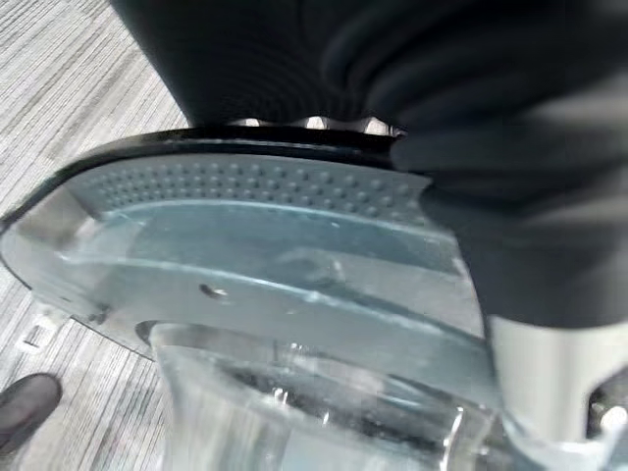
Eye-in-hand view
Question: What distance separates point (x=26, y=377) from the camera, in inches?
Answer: Somewhere near 16.2 in.

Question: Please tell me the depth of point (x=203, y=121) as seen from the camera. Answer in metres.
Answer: 0.086 m from the camera.

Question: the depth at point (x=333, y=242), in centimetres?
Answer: That's 8.8 cm.

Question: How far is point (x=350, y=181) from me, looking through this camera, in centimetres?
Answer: 7.6 cm, roughly.

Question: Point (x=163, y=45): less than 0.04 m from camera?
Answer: nope

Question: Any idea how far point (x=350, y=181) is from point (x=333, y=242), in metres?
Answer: I'd say 0.019 m.

